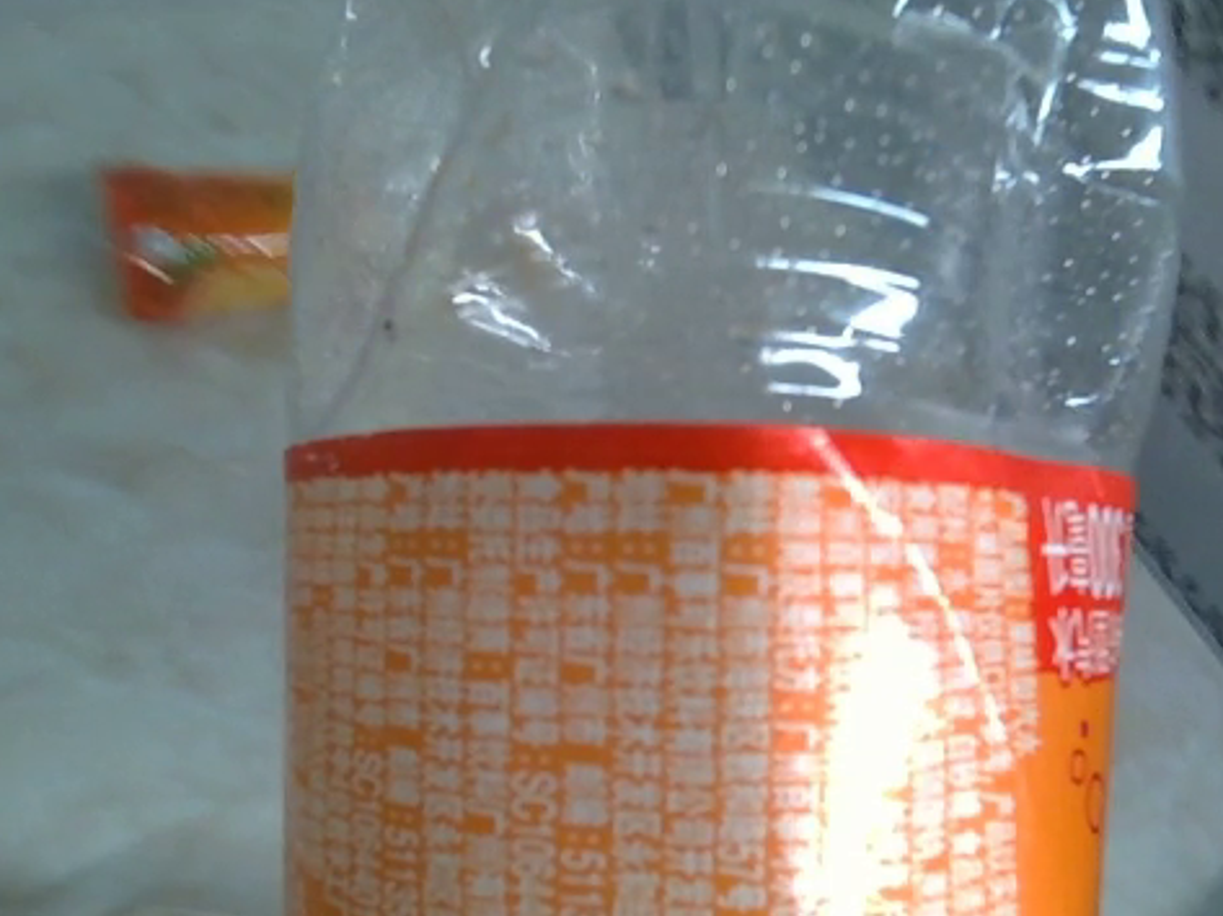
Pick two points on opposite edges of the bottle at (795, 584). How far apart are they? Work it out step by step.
Real span: about 4.8 cm
Edges: (290, 584), (1123, 584)
Apparent span = 1123 - 290 = 833 px
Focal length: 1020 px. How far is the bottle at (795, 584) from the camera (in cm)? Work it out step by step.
Distance = focal length * real span / apparent span = 1020 * 4.8 / 833 = 5.9 cm
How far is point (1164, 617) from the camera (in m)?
0.63
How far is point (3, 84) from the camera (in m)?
0.47
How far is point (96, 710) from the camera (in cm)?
37.7
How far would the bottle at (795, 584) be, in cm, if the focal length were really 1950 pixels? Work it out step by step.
Distance = focal length * real span / apparent span = 1950 * 4.8 / 833 = 11.2 cm
